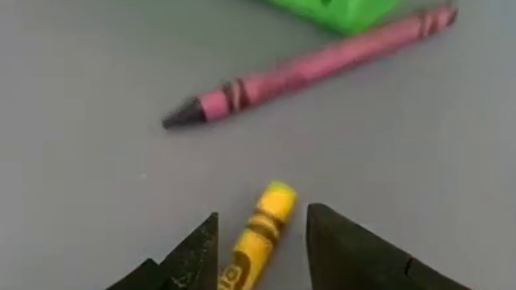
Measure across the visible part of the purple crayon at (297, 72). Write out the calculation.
True size ≈ 9.2 cm
Opposite edges: (162, 124), (456, 12)
Apparent size = sqrt((456 - 162)^2 + (124 - 12)^2) = 315 px
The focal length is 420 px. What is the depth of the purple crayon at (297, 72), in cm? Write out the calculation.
Depth = focal length * true size / apparent size = 420 * 9.2 / 315 = 12.3 cm
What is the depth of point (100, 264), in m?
0.115
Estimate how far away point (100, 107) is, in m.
0.127
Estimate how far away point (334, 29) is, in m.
0.129
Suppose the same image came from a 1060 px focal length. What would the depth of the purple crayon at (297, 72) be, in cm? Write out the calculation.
Depth = focal length * true size / apparent size = 1060 * 9.2 / 315 = 31.0 cm
